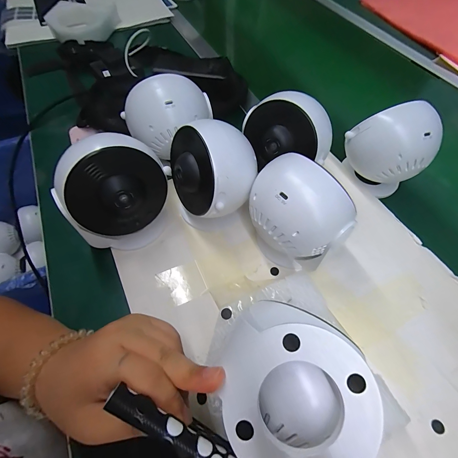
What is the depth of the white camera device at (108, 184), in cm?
29.9
